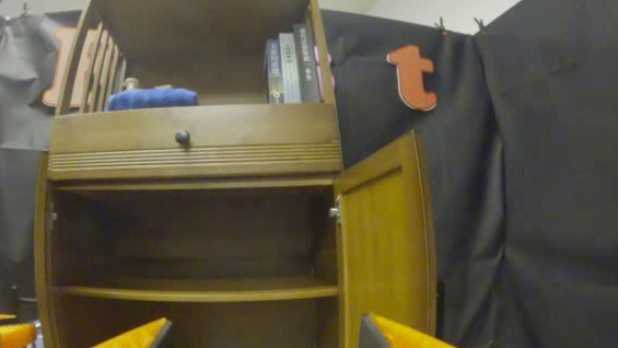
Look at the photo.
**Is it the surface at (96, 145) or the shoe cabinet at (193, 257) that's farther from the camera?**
shoe cabinet at (193, 257)

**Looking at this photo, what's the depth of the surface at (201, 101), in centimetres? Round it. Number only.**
106

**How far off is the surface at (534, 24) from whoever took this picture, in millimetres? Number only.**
1105

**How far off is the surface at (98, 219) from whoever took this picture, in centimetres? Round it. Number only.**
78

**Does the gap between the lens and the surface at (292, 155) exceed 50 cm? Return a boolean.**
true

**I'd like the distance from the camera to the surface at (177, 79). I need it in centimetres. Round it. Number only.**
105

